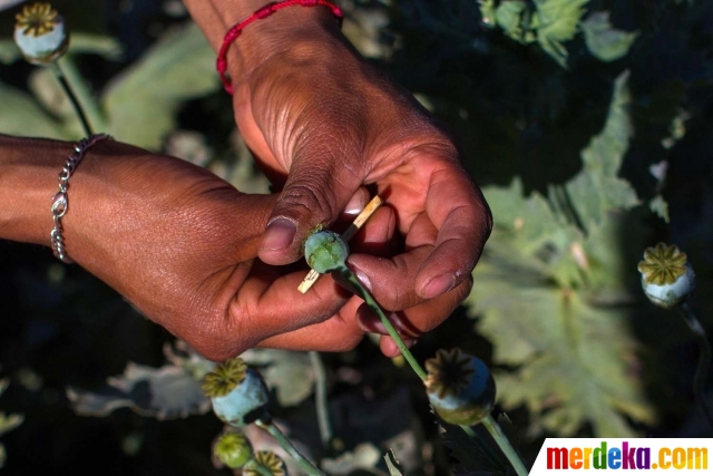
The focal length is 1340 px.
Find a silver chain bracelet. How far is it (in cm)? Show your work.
Location: (62, 193)
Edges: (55, 255), (84, 138)
Span in the image = sqrt((84 - 55)^2 + (255 - 138)^2) = 121 px
True span ≈ 6.6 cm
Depth = focal length * true span / span in the image = 1340 * 6.6 / 121 = 73.1 cm
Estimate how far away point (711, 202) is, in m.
0.936
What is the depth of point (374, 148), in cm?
67.6
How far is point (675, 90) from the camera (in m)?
0.823
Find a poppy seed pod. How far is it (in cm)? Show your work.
Location: (459, 387)
Edges: (437, 351), (480, 420)
Span in the image = sqrt((480 - 437)^2 + (420 - 351)^2) = 81 px
True span ≈ 3.3 cm
Depth = focal length * true span / span in the image = 1340 * 3.3 / 81 = 54.6 cm
